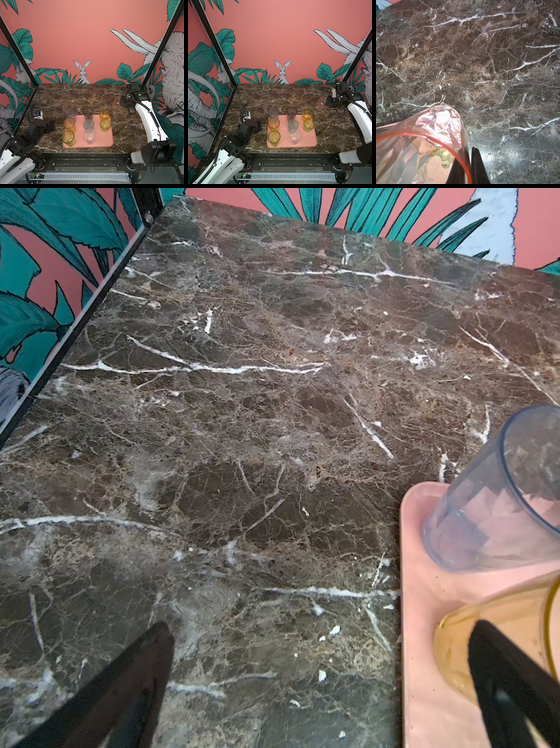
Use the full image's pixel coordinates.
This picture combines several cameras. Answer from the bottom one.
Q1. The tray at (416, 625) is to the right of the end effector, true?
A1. yes

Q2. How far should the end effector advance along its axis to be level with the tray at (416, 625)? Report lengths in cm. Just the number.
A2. 11.3

